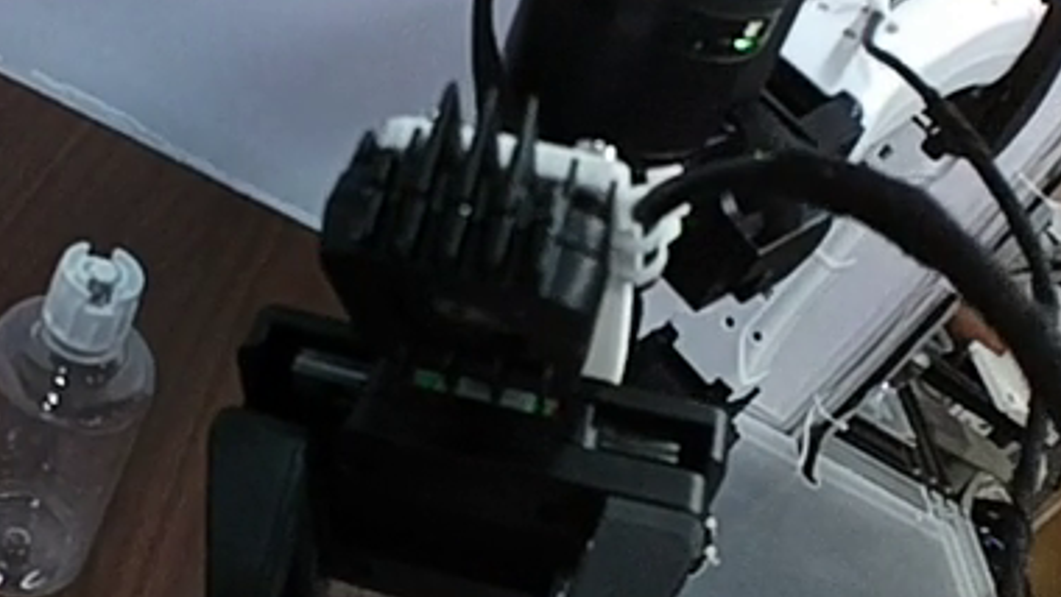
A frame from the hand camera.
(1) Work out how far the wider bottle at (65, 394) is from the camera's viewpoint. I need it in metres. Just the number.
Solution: 0.328
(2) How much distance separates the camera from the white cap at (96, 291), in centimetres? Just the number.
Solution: 31.3
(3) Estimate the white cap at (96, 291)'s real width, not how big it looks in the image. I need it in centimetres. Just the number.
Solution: 3.0
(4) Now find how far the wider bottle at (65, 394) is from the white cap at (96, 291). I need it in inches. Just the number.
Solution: 1.7
